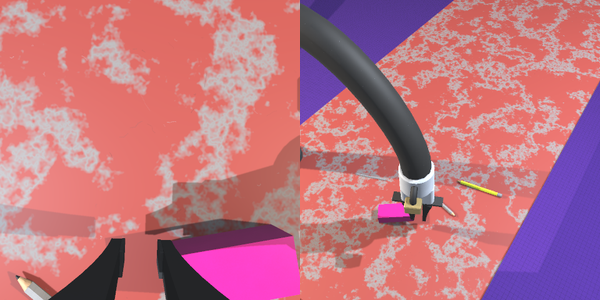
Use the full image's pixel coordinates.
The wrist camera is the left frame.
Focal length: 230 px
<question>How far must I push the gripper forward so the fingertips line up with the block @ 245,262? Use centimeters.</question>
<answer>approximately 0.6 cm</answer>
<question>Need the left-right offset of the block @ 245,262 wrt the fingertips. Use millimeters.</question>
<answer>right by 67 mm</answer>
